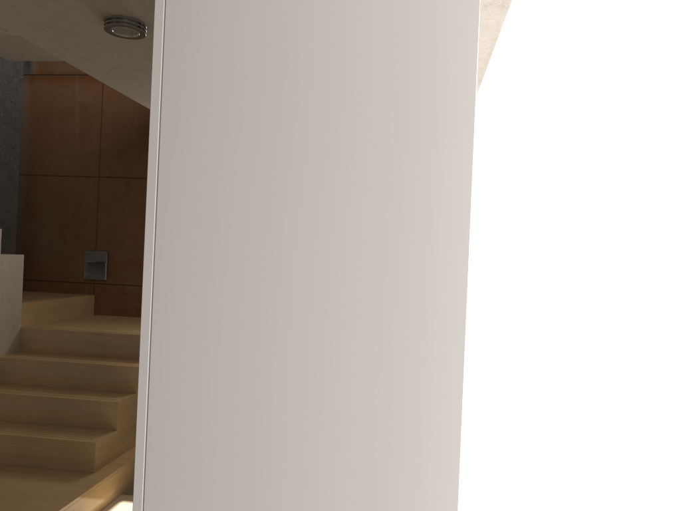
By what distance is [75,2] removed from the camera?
2360mm

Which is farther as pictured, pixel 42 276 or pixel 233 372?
pixel 42 276

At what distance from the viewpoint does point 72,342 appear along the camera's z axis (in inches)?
171

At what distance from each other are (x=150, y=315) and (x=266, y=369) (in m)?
0.24

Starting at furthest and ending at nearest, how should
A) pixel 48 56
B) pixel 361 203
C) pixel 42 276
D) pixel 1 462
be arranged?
pixel 42 276 > pixel 48 56 > pixel 1 462 > pixel 361 203

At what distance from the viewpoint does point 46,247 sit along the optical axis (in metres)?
5.44

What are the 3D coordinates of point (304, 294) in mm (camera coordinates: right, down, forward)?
(-66, 71, 1070)

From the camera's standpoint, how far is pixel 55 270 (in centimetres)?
543

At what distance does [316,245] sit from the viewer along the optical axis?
1.07 meters

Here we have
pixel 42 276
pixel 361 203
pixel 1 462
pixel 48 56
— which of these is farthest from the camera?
pixel 42 276

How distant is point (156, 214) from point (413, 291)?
50 cm

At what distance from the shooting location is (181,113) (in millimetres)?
1102

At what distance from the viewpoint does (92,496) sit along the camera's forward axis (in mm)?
3303

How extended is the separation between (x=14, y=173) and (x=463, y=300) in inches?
217

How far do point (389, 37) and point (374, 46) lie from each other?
3 cm

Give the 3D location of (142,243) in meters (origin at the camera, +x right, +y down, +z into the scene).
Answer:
(-1.79, -0.11, 5.32)

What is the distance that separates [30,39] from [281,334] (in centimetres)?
251

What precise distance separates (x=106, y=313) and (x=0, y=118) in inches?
76.8

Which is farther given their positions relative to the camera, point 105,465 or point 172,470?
point 105,465

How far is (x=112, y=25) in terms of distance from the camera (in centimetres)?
249

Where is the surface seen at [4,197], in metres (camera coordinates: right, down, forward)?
(-3.02, -0.52, 5.30)

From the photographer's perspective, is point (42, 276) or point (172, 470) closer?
point (172, 470)

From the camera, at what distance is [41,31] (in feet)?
8.87
